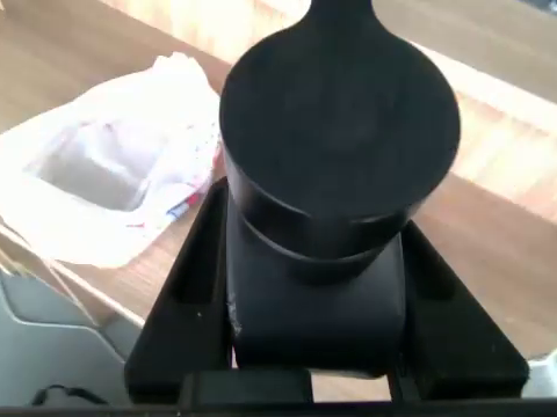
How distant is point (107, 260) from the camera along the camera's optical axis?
1.562 ft

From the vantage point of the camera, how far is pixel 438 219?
24.58 inches

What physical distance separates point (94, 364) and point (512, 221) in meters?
1.018

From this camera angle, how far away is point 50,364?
95.8cm

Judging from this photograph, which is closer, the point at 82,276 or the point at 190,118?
the point at 82,276

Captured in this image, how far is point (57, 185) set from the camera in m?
0.530

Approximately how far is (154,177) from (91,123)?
0.543 ft

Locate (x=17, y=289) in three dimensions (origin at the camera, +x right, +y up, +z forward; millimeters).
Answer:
(-739, -229, 1032)

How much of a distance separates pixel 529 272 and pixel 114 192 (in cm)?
64.8

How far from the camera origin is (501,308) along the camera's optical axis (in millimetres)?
569

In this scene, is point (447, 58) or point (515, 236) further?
point (515, 236)

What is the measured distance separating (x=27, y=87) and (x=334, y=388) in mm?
659

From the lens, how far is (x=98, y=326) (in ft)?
3.368

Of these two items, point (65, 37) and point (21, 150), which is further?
point (65, 37)

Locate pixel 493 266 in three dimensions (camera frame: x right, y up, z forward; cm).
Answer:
(33.5, -9.1, 60.0)

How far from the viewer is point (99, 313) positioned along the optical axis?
104.1cm

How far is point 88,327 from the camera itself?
1021mm

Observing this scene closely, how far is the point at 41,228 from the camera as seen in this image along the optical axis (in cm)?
43.3

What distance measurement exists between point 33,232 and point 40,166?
0.150m

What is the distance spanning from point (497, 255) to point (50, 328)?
1075mm

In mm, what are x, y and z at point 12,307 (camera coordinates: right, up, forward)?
(-739, -276, 1008)
